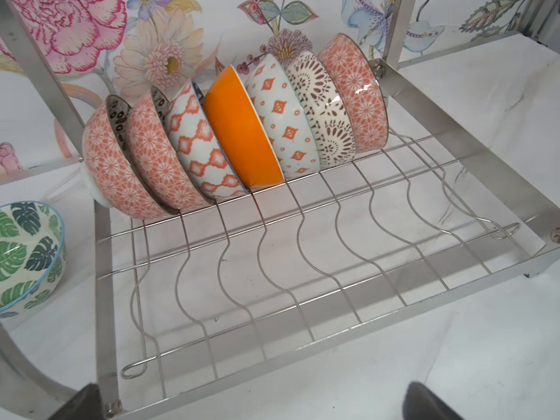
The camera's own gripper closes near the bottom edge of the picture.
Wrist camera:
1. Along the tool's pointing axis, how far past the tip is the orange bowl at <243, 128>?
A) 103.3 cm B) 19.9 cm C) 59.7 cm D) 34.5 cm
B
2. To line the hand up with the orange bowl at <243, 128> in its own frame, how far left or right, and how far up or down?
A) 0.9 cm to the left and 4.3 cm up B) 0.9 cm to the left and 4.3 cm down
A
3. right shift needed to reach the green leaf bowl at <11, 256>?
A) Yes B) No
B
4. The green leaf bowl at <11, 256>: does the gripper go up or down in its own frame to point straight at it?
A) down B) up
A
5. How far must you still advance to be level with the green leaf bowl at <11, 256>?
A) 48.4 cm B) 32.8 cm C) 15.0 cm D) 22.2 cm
D
